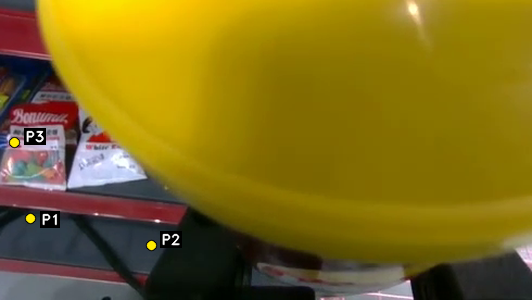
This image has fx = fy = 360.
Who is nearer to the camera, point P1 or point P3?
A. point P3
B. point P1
A. point P3
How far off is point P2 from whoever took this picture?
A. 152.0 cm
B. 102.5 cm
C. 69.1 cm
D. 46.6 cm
B. 102.5 cm
